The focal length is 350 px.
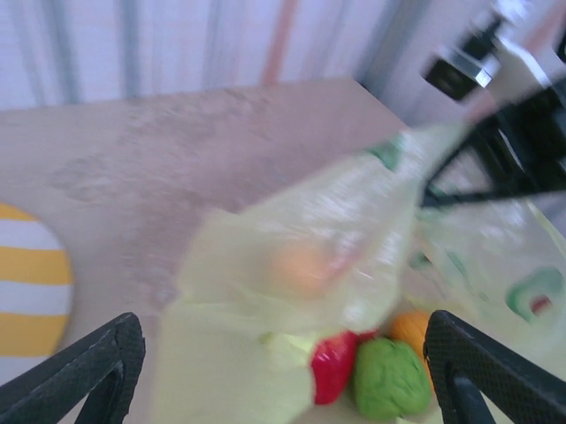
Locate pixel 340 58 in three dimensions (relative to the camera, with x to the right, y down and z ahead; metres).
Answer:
(0.135, -0.332, 0.753)

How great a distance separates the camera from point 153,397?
0.289 m

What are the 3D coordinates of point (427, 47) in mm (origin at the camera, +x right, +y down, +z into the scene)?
(309, -339, 712)

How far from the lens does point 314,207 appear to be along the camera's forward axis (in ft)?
0.679

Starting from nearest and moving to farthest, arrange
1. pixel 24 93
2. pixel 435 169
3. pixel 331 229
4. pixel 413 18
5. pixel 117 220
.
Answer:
1. pixel 331 229
2. pixel 435 169
3. pixel 117 220
4. pixel 24 93
5. pixel 413 18

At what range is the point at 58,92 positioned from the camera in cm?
47.0

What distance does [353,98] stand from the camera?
0.744 metres

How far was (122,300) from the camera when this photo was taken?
0.334 meters

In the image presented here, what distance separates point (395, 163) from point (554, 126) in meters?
0.101

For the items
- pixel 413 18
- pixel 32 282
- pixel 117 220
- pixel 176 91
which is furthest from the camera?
pixel 413 18

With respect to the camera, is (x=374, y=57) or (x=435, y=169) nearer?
(x=435, y=169)

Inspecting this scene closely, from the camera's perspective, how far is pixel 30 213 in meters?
0.365

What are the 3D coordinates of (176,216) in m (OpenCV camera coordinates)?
(-0.124, 0.009, 0.416)

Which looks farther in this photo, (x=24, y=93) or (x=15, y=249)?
(x=24, y=93)

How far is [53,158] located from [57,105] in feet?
0.353

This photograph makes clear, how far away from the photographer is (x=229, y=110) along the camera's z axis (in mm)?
586

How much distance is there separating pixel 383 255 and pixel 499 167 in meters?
0.112

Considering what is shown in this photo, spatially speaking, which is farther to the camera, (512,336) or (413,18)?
(413,18)

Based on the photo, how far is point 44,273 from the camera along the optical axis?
0.321m

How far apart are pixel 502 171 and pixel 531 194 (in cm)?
2.3

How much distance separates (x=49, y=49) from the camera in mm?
427

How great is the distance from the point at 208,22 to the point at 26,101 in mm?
276

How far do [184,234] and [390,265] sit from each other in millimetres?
268
